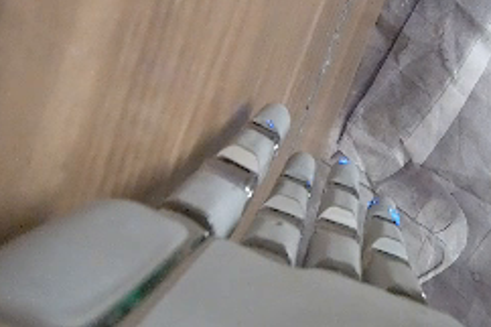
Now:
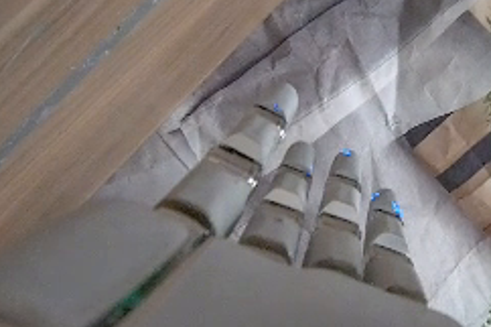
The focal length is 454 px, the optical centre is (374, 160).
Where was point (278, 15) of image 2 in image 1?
[387, 11]
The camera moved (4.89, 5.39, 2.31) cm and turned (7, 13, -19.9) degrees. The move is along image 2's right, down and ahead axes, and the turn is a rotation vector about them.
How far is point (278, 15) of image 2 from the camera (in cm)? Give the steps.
Match in image 1: (387, 11)
Lens distortion: small, but non-square pixels can throw off triangulation
Depth ≈ 55.0 cm
